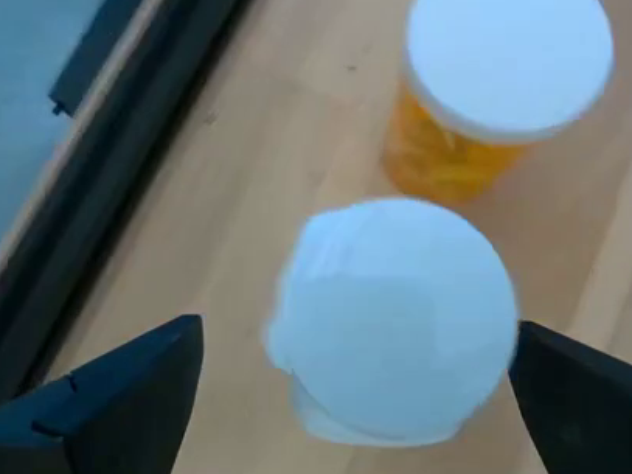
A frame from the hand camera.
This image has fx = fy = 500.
### From the camera's spot, on which side of the white bottle located at column 392, row 320 should I tell someone to look for the orange bottle located at column 493, row 80, left or right? Answer in JSON.
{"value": "right"}

### To move the view from the orange bottle located at column 493, row 80 over to the white bottle located at column 392, row 320, should the camera pan left or right? Answer in JSON.
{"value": "left"}

